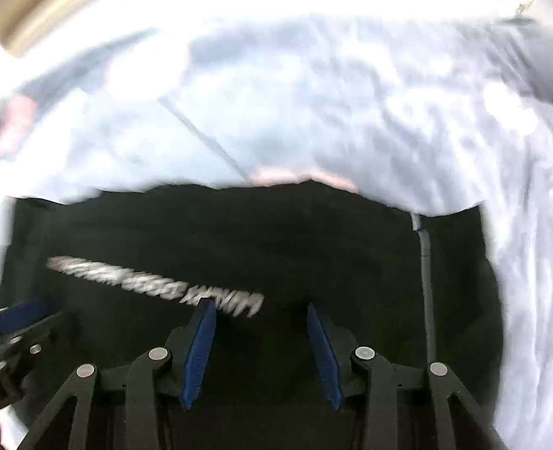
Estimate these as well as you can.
Query: So how far away from us is the blanket at [305, 106] in this picture? Roughly is fine. Write numbers in words.
Result: Two hundred ninety-six millimetres.
Query: Camera-wise, the surface at [211, 134] or the surface at [160, 52], which is closer?
Result: The surface at [211, 134].
Query: If I'm looking through this camera, how far away is the surface at [266, 77]? Roughly is fine. Write numbers in words.
Result: Three hundred twenty-six millimetres.
Query: i need the depth for the surface at [350, 350]
Roughly is fine. Write numbers in words.
Result: Seventy-nine millimetres.
Query: How far from the camera would you say the surface at [410, 96] is? Roughly is fine. Write numbers in words.
Result: Two hundred ninety-one millimetres.
Query: What depth would a depth sensor at the camera report for the surface at [415, 189]? Roughly is fine. Write numbers in words.
Result: Two hundred forty millimetres.
